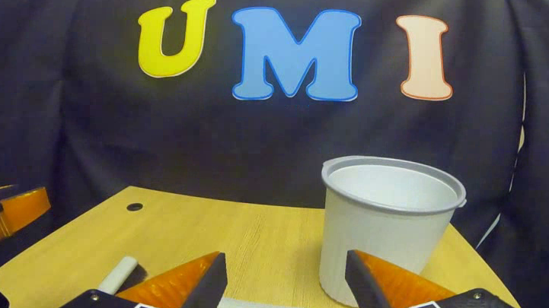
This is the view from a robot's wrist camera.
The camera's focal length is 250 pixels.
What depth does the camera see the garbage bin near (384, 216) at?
8.9 in

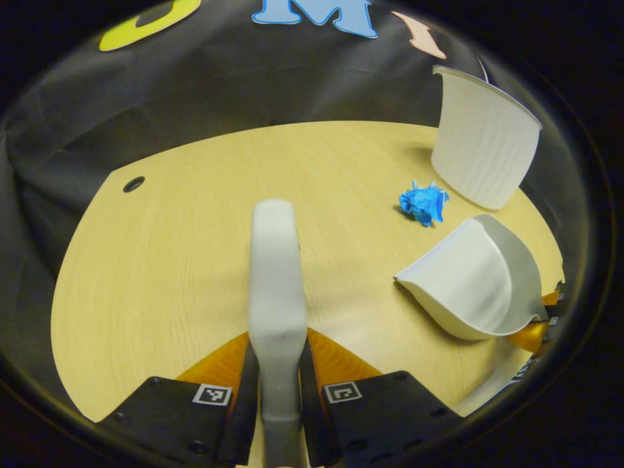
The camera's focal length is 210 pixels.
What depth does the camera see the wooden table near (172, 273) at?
8.1 in

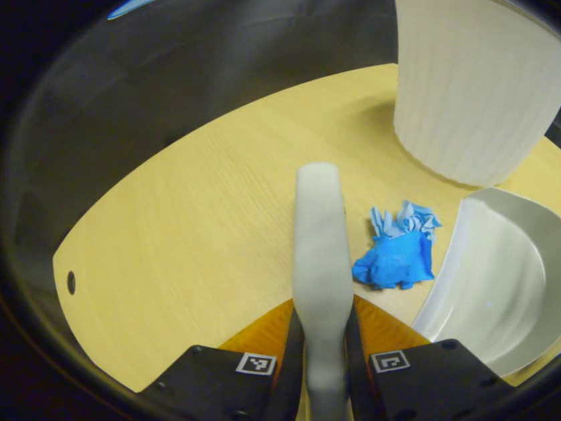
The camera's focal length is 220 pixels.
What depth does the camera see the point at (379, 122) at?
11.1 in

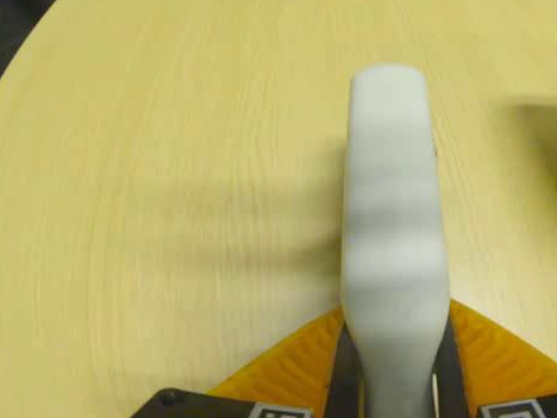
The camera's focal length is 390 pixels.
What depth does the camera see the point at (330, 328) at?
5.3 in

